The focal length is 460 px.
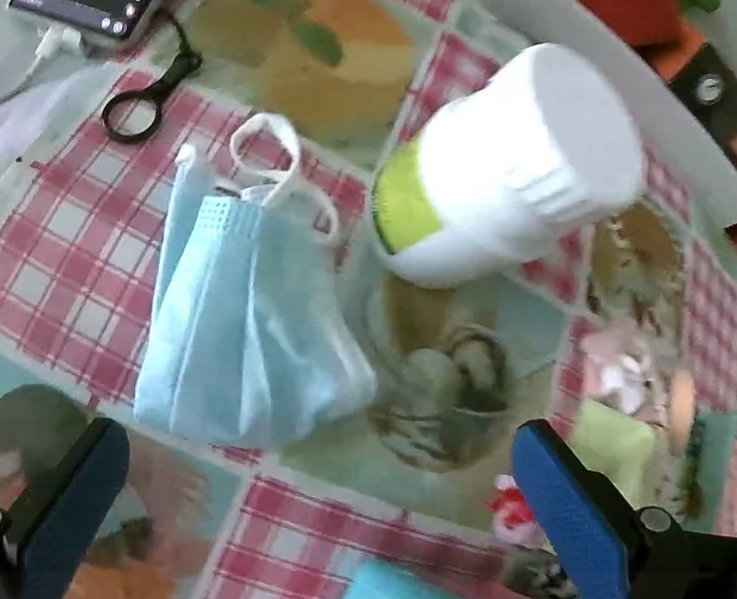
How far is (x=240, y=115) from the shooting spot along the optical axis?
6.83 inches

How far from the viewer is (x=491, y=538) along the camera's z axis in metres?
0.178

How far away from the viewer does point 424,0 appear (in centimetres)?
23.0

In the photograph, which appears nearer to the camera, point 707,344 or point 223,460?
point 223,460

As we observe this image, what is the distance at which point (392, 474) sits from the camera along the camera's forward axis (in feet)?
0.552

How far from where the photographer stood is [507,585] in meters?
0.176

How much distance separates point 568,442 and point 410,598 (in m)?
0.127

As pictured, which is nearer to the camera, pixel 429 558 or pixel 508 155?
pixel 508 155

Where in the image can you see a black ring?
(142, 110)

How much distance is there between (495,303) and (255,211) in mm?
119

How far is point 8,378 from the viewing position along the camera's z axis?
0.376 ft

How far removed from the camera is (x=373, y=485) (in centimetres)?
16.4

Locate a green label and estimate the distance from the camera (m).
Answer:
[406, 202], 0.147 m

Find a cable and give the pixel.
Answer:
(57, 41)

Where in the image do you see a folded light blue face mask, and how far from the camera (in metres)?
(246, 325), 0.134 metres

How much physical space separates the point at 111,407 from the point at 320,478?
0.078 metres

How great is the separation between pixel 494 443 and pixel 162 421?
0.137 meters

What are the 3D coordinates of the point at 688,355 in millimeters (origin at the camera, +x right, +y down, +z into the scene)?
(229, 40, 264)

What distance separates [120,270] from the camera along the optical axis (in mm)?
141

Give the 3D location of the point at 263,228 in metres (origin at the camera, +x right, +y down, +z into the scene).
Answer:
(-0.033, -0.022, 0.139)

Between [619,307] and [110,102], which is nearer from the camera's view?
[110,102]
